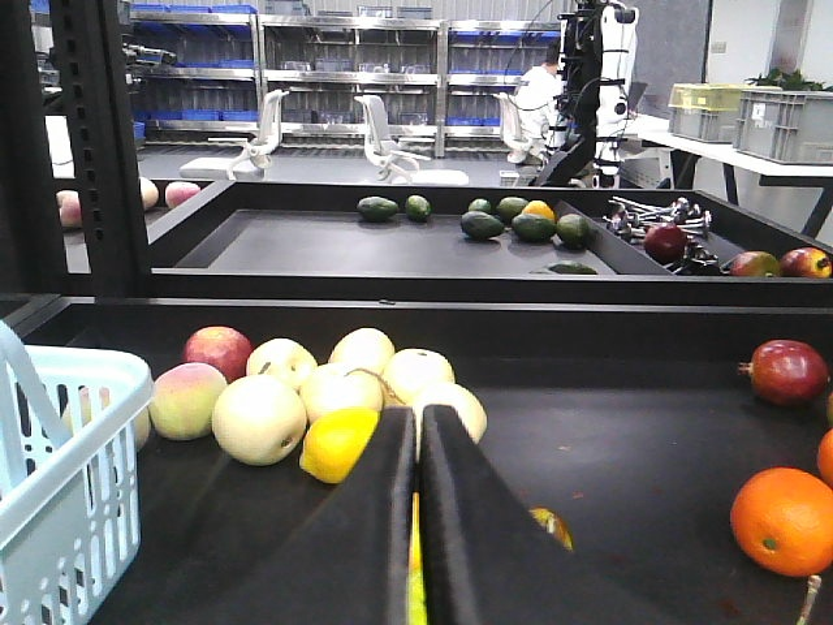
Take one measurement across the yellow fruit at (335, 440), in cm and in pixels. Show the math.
True size: about 6.7 cm
Edge pixels: (316, 476), (353, 407)
Size in pixels = sqrt((353 - 316)^2 + (476 - 407)^2) = 78 px
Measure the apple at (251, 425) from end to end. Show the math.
True size: about 8.1 cm
Edge pixels: (226, 451), (290, 387)
Size in pixels = sqrt((290 - 226)^2 + (451 - 387)^2) = 91 px
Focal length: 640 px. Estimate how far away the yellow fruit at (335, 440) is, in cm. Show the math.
Distance = focal length * true size / size in pixels = 640 * 6.7 / 78 = 55.0 cm
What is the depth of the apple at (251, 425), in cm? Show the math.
Distance = focal length * true size / size in pixels = 640 * 8.1 / 91 = 57.0 cm
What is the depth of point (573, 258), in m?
1.275
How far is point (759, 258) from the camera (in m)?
1.054
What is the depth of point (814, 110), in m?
2.054
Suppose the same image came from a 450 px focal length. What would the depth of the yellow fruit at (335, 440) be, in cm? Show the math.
Distance = focal length * true size / size in pixels = 450 * 6.7 / 78 = 38.7 cm
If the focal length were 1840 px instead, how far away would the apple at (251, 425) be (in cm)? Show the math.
Distance = focal length * true size / size in pixels = 1840 * 8.1 / 91 = 163.8 cm
